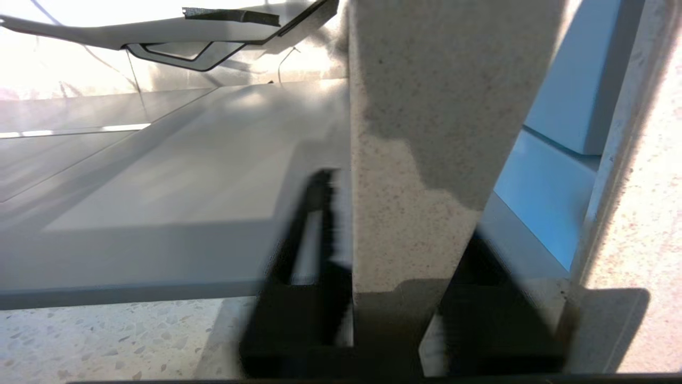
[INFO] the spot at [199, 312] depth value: 12.6 cm
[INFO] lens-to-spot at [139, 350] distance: 11.2 cm
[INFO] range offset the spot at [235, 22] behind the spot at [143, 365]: 46.1 cm
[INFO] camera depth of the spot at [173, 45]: 60.9 cm
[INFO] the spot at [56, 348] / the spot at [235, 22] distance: 57.1 cm
